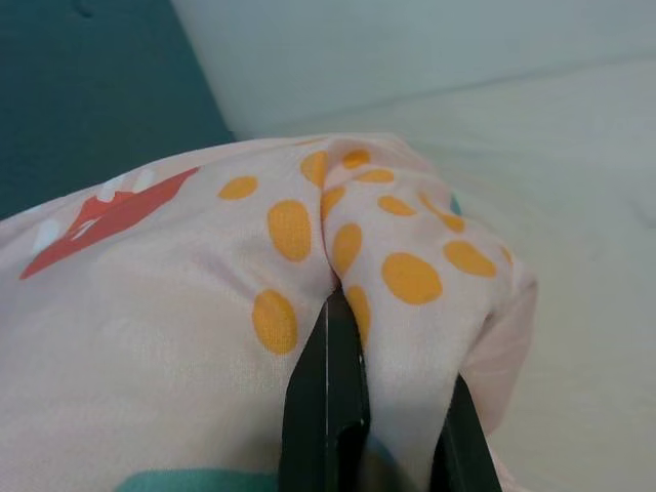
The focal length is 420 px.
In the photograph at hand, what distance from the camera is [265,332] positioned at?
0.095m

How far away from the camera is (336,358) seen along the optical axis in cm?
7.5

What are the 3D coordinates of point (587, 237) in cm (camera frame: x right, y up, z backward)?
(22.9, 0.6, -36.3)

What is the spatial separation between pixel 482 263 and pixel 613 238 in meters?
0.334

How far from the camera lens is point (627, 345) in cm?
26.8

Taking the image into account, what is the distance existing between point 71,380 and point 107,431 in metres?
0.014

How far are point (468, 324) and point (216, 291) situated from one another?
0.057m

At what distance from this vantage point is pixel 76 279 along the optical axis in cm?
10.0

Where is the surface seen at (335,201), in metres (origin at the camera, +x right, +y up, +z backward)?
(0.003, 0.012, -0.117)

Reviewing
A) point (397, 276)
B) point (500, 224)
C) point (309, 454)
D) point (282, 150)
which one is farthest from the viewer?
point (500, 224)

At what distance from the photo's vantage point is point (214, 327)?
93mm

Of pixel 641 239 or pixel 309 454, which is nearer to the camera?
pixel 309 454

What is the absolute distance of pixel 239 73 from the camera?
88.8 cm

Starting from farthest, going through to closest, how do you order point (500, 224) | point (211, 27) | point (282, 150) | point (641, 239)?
point (211, 27) > point (500, 224) > point (641, 239) > point (282, 150)

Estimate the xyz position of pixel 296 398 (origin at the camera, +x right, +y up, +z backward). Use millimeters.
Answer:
(-5, -26, -71)

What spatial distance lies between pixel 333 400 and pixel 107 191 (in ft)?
0.483

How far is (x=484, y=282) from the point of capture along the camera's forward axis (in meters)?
0.085

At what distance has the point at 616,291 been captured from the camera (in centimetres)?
30.6

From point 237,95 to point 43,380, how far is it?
3.010ft

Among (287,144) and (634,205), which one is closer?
(287,144)

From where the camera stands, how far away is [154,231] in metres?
0.113

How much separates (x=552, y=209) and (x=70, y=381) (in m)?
0.432
